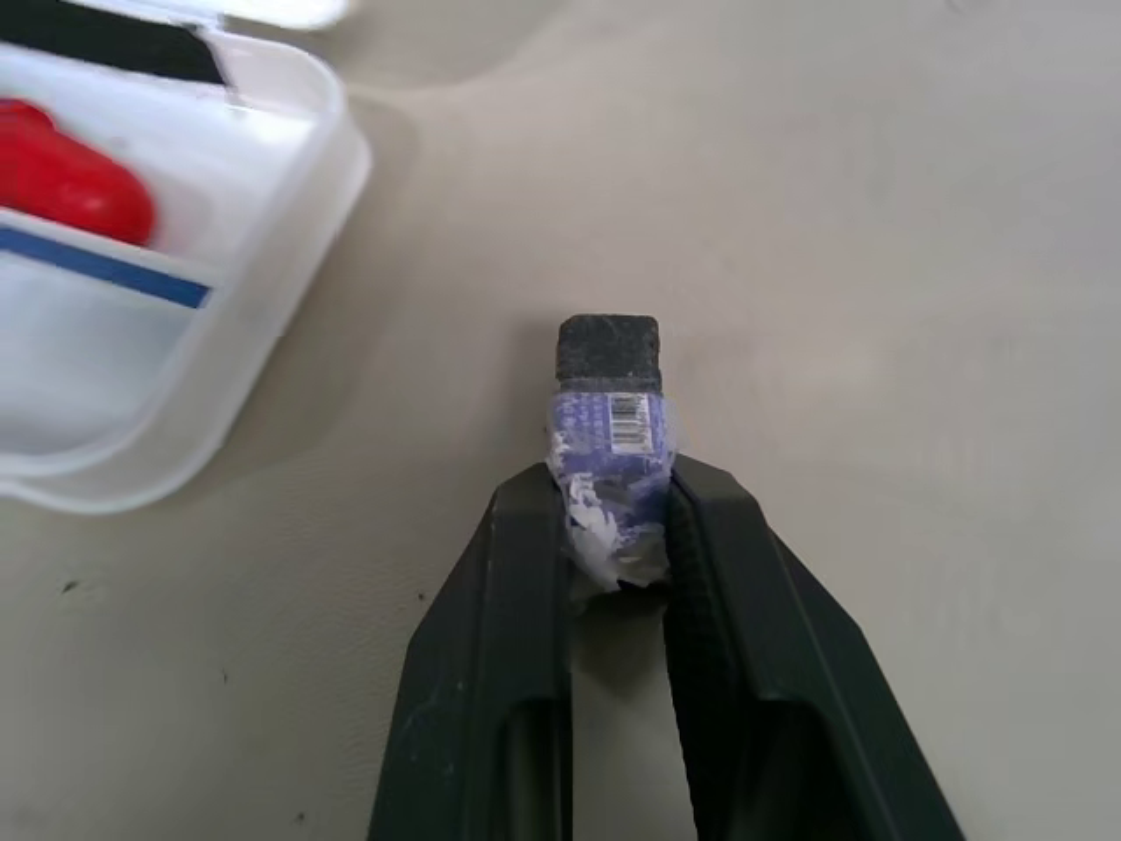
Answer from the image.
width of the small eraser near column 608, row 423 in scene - 0.6 inches
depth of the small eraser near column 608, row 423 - 3.5 inches
